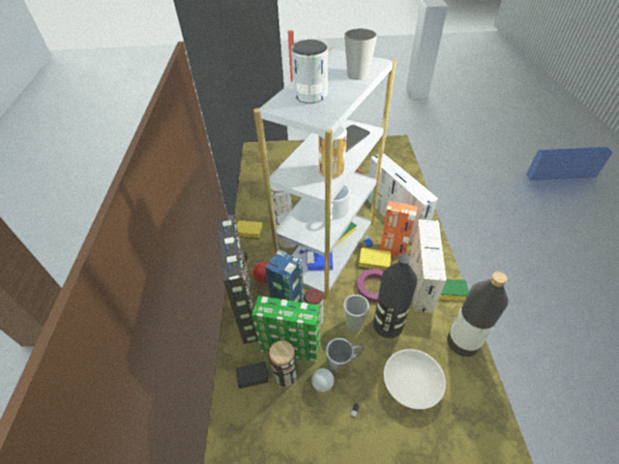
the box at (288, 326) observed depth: 94.8 cm
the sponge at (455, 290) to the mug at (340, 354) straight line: 40.5 cm
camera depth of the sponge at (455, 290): 117.9 cm
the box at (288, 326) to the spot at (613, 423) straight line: 183.7 cm
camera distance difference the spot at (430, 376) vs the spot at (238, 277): 13.7 cm
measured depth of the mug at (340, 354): 107.6 cm
